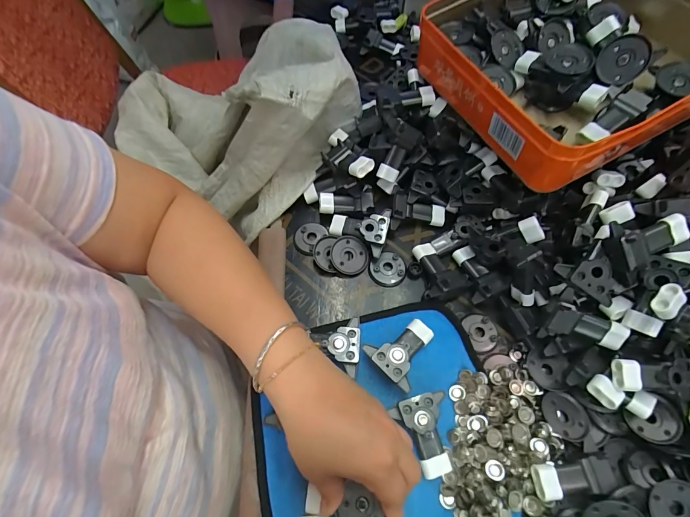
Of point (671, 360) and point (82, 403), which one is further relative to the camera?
point (671, 360)

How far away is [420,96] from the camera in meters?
0.407

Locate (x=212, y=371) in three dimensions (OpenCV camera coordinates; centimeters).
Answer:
(-13.0, 11.1, 34.1)

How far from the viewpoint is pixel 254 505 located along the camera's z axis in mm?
281

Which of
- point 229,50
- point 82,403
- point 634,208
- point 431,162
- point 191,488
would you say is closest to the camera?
point 82,403

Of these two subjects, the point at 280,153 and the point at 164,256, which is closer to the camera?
the point at 164,256

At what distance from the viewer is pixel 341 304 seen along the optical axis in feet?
1.208

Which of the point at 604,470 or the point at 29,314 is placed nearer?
the point at 29,314

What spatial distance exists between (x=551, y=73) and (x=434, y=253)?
21.2 centimetres

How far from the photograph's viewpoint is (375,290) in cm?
37.8

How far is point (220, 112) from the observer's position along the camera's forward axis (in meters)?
0.744

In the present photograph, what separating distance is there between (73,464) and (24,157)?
0.176 m

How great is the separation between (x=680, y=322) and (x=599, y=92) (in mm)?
223

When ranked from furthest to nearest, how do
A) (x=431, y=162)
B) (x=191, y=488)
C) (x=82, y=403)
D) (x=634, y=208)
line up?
1. (x=431, y=162)
2. (x=634, y=208)
3. (x=191, y=488)
4. (x=82, y=403)

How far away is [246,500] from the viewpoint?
28.5 cm

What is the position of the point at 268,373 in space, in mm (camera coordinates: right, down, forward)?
(-53, 80, 239)

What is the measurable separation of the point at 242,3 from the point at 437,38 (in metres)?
1.116

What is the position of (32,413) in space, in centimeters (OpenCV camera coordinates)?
(-16.4, 8.2, 18.3)

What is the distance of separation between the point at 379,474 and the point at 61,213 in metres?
0.262

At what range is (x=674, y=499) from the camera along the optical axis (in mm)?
269

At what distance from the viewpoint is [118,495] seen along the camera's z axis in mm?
220

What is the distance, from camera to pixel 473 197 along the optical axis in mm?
389

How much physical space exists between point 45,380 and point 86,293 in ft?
0.200
